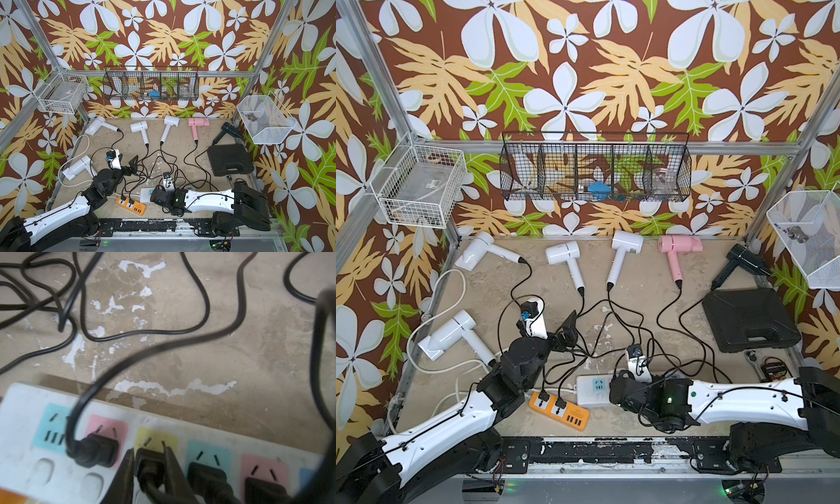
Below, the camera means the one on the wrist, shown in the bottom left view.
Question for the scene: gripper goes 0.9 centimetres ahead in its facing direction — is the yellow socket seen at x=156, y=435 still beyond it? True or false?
true
